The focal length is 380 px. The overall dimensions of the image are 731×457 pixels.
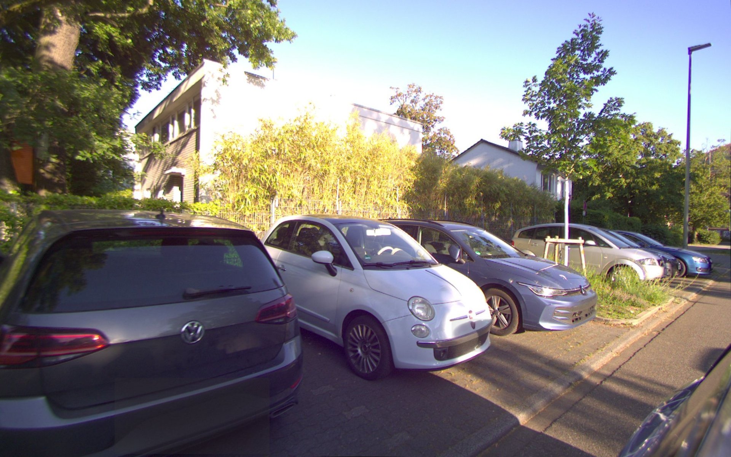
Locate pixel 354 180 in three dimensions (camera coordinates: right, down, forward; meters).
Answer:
(-0.19, -1.23, 11.17)

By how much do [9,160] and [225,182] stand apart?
15.7 feet

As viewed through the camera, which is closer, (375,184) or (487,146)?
(375,184)

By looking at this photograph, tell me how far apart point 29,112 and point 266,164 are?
4.62 meters

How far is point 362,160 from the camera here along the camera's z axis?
35.6 feet

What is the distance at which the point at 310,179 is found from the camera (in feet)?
32.6

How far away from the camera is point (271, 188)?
30.0ft

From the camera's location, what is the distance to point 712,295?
8.70 meters

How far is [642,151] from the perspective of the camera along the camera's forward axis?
3849 cm

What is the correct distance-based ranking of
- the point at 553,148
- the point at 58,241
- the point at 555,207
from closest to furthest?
the point at 58,241 < the point at 553,148 < the point at 555,207

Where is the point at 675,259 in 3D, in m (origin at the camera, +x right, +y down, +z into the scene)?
(8.91, 0.96, 10.68)

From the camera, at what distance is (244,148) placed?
8.56 metres

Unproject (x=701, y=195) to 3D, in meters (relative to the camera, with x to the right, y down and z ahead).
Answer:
(37.84, -3.10, 42.00)

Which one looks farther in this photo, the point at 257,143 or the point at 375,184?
the point at 375,184

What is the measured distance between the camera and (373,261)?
3.94 m

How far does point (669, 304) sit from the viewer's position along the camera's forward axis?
23.6 ft

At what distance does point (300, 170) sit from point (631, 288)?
25.1 ft

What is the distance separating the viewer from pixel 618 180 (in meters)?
36.2

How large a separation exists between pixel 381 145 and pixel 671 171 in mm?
39109

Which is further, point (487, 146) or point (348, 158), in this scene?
point (487, 146)

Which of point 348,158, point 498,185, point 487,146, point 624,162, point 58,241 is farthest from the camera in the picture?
point 624,162

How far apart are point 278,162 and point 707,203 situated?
52.8m

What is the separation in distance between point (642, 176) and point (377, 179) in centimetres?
3508
